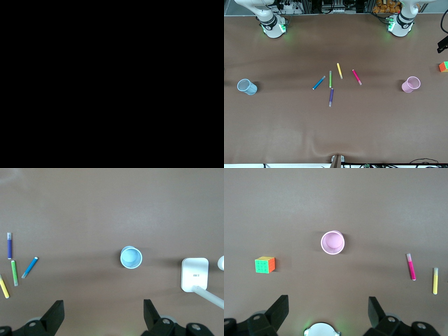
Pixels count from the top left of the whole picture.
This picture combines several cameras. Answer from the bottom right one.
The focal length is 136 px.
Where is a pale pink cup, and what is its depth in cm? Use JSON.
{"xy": [332, 242], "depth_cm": 59.9}
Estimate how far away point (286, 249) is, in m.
0.63
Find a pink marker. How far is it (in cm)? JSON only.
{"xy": [411, 266], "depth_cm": 61.2}
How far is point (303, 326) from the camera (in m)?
0.72
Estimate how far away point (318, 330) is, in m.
0.70
